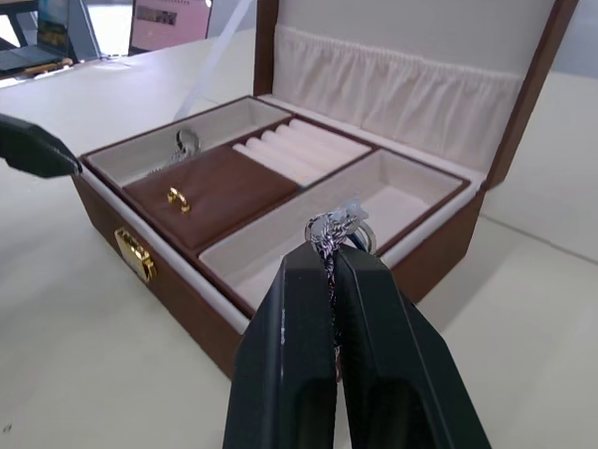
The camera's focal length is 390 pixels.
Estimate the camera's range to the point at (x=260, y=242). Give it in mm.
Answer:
207 mm.
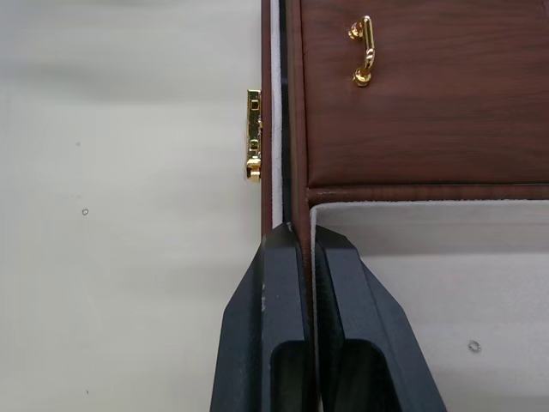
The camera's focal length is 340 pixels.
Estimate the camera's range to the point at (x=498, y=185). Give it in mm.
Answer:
82 mm.
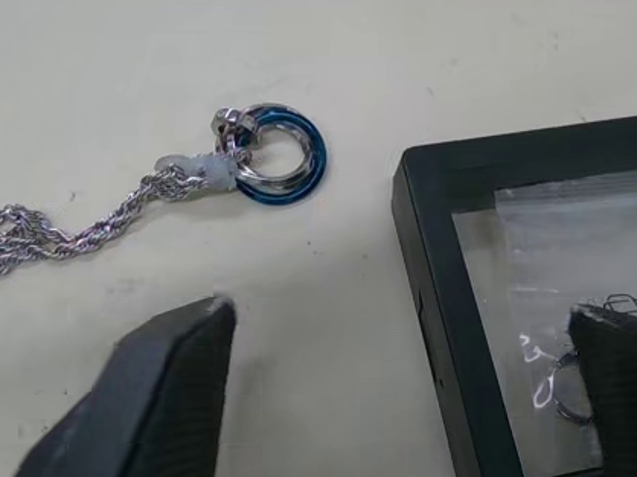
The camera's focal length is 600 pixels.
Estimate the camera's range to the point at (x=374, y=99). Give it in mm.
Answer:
134 mm.
